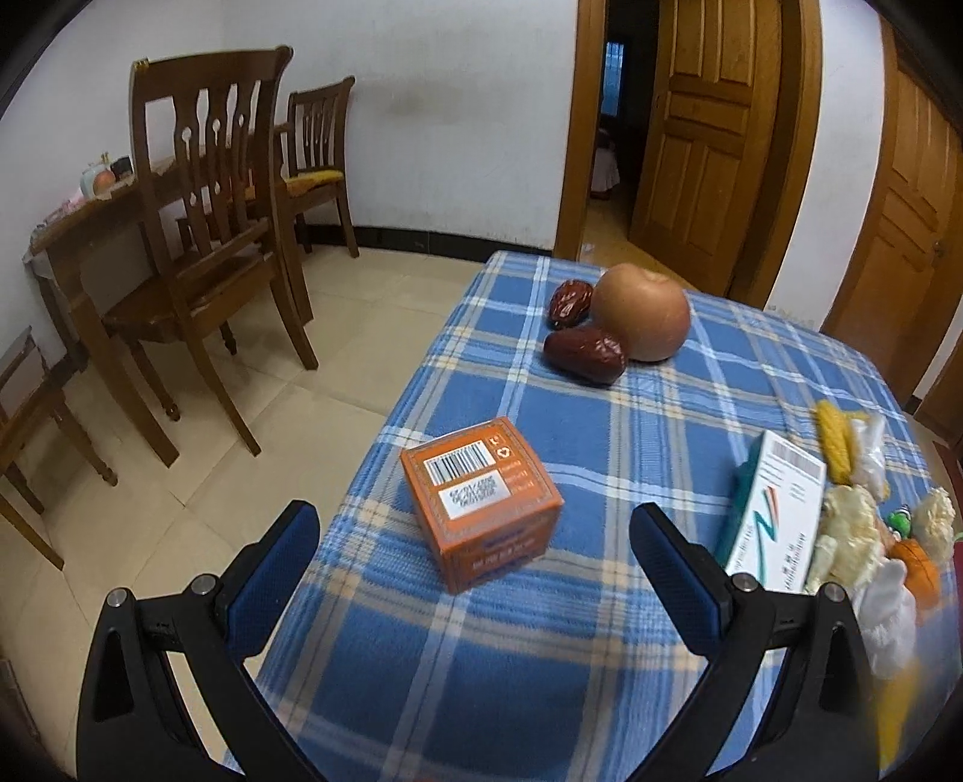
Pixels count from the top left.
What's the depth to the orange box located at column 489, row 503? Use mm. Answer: 115 millimetres
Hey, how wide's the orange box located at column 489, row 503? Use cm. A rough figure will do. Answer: 4 centimetres
